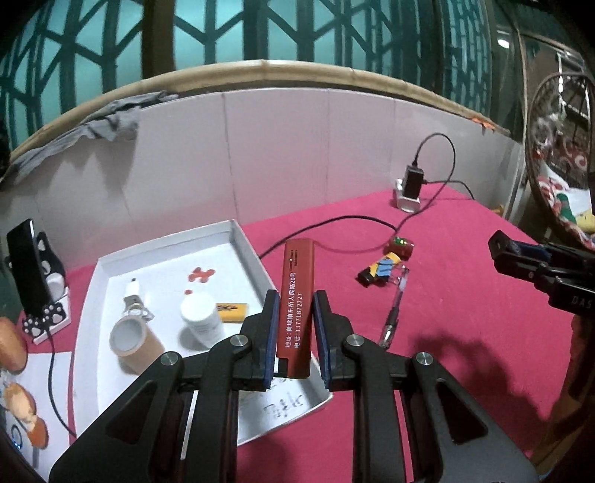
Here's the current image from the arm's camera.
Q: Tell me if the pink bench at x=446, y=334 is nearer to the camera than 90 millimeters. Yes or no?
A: no
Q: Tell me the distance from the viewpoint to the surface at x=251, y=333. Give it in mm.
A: 87 millimeters
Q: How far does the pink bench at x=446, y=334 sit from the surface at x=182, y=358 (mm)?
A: 291 millimeters
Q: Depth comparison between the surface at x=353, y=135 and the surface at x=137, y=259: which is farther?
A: the surface at x=353, y=135
